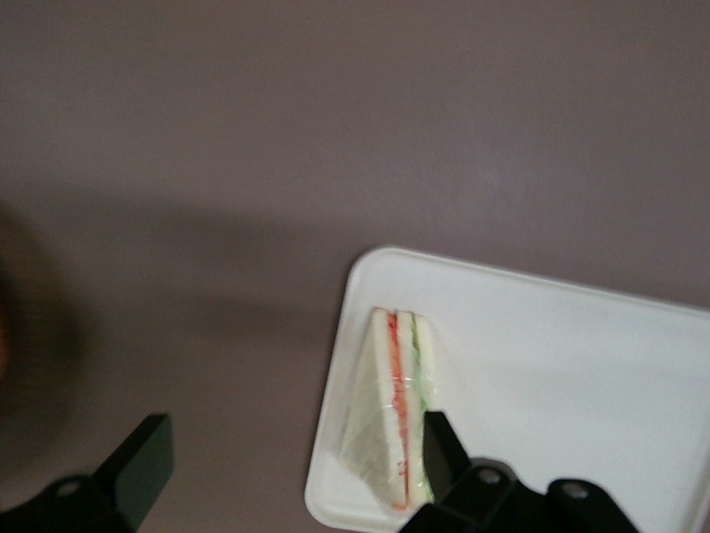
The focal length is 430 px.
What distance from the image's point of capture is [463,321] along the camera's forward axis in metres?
0.376

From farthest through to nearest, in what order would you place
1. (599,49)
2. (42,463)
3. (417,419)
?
1. (42,463)
2. (599,49)
3. (417,419)

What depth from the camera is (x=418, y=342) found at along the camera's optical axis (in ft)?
1.200

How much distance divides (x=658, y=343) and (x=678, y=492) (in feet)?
0.503

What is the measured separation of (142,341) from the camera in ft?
1.219

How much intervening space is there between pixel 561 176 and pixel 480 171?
69 millimetres

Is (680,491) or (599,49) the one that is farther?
(680,491)

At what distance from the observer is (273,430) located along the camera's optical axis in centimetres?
39.0

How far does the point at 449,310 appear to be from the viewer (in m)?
0.374

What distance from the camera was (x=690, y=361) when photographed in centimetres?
38.9

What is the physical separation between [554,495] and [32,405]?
43.8 centimetres

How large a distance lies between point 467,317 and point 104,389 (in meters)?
0.326

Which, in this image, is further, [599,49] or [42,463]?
[42,463]

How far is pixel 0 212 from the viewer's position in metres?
0.349

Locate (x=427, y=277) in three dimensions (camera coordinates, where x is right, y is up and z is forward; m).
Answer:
(0.059, -0.004, 0.368)

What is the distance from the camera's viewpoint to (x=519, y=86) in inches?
13.58

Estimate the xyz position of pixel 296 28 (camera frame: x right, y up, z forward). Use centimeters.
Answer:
(-4.8, 19.0, 33.3)

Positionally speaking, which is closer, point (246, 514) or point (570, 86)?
point (570, 86)

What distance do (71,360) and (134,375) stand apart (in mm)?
55

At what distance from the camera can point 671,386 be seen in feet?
1.289

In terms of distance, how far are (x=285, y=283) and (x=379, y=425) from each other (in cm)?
13.9

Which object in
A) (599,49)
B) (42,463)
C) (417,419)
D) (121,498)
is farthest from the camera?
(42,463)

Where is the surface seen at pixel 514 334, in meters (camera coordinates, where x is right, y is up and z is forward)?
(0.138, -0.055, 0.380)
